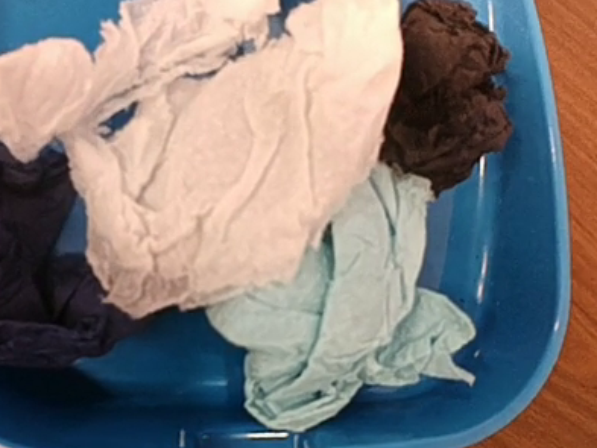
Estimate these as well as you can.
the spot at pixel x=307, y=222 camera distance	0.072 metres
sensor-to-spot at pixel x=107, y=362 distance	0.086 metres
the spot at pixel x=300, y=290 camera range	0.075 metres
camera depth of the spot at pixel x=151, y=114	0.078 metres
